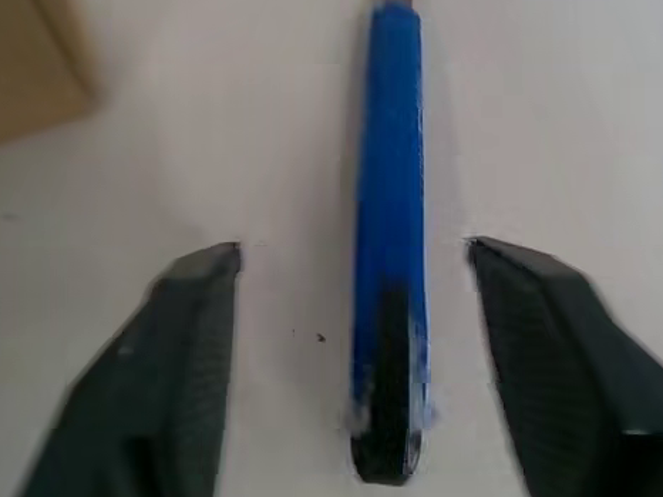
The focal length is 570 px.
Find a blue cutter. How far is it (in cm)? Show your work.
Position in the image: (393, 195)
Endpoints: (356, 208), (423, 208)
Apparent span = 423 - 356 = 67 px
Real span ≈ 1.5 cm
Distance = focal length · real span / apparent span = 570 · 1.5 / 67 = 12.8 cm
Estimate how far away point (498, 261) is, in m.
0.09
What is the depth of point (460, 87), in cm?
15.7
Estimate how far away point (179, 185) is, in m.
0.14
